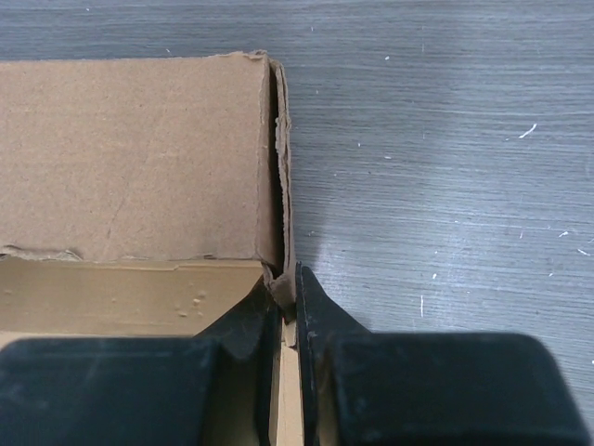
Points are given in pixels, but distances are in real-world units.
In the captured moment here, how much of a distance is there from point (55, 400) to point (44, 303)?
0.903 ft

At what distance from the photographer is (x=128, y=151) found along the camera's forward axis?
0.273 ft

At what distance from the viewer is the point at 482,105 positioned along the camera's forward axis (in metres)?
0.233

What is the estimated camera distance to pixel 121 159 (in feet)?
0.271

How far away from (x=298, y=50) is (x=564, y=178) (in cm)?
19.4

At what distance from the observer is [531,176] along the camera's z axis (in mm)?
237

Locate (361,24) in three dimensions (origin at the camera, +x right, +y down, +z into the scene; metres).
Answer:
(0.045, -0.132, 0.236)

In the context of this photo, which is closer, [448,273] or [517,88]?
[517,88]

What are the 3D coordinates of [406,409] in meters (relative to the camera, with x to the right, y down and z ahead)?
(0.010, 0.015, 0.030)

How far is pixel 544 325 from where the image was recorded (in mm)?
254

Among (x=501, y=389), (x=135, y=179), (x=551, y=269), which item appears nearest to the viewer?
(x=501, y=389)

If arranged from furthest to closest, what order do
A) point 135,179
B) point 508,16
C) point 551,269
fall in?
1. point 551,269
2. point 508,16
3. point 135,179

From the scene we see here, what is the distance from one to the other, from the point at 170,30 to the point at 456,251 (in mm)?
256

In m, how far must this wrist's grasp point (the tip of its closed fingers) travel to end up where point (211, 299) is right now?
0.131

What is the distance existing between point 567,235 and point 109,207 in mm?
275

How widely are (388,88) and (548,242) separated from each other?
0.488 feet

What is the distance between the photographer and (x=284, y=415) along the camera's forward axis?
9.44 inches

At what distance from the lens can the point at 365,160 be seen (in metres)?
0.253

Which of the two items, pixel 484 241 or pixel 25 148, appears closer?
pixel 25 148

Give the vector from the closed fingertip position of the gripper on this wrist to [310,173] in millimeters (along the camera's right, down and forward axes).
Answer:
(15, -56, 112)

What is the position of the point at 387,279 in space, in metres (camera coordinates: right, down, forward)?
(0.070, 0.038, 0.267)

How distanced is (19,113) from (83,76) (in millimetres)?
18

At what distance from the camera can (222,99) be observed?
0.086 meters

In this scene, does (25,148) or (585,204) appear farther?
(585,204)

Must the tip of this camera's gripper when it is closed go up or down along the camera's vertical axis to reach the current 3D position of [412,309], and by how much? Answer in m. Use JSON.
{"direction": "down", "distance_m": 0.043}

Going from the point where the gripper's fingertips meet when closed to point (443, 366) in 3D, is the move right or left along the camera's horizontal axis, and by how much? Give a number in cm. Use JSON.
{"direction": "right", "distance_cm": 1.6}

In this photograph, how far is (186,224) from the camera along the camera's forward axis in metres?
0.076
